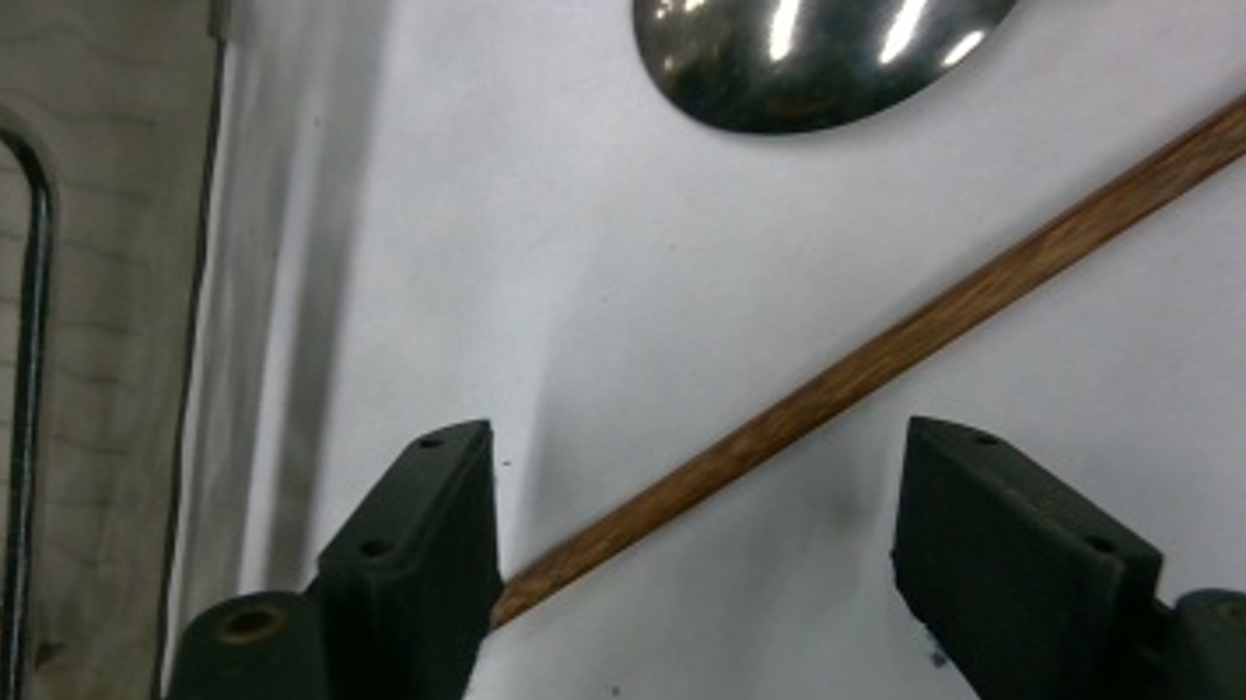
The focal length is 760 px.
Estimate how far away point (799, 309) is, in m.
0.113
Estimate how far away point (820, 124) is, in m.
0.107
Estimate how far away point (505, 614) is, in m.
0.125
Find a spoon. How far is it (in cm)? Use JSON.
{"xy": [768, 64], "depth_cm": 10.6}
